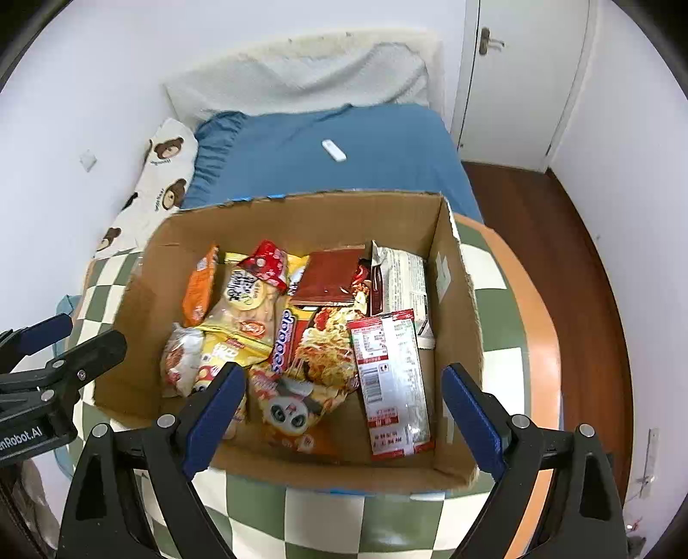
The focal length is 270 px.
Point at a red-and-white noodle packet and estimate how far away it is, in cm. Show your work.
Pixel: (394, 383)
Opposite edges: (361, 391), (422, 379)
Size in the image = √((422 - 361)² + (391 - 379)²) = 62 px
True size ≈ 5.0 cm
Distance from the camera = focal length × true size / size in the image = 270 × 5.0 / 62 = 21.8 cm
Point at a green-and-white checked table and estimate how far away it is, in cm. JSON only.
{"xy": [327, 516], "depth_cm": 18.1}
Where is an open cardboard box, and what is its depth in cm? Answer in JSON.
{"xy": [456, 301], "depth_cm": 19.2}
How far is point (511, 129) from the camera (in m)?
1.220
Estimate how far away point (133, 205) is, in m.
0.840
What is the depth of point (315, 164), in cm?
91.3
